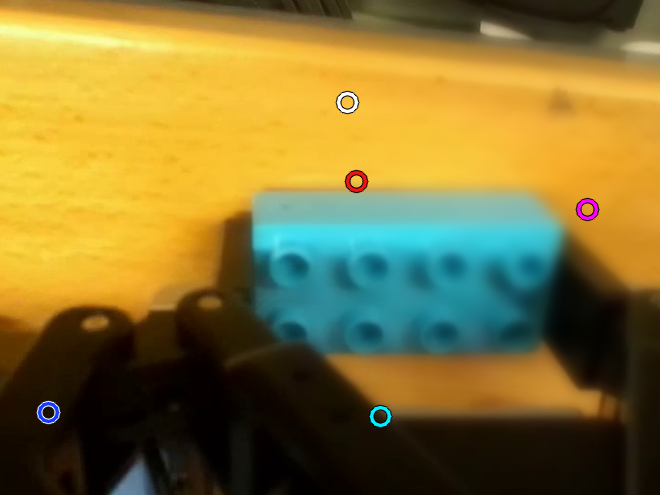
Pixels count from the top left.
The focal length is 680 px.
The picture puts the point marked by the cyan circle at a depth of 0.087 meters.
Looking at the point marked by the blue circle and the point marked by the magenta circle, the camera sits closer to the point marked by the blue circle.
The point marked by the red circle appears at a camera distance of 0.162 meters.
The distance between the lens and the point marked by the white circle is 0.152 meters.
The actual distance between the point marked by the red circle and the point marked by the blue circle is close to 0.093 meters.
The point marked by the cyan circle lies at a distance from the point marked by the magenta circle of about 0.106 meters.
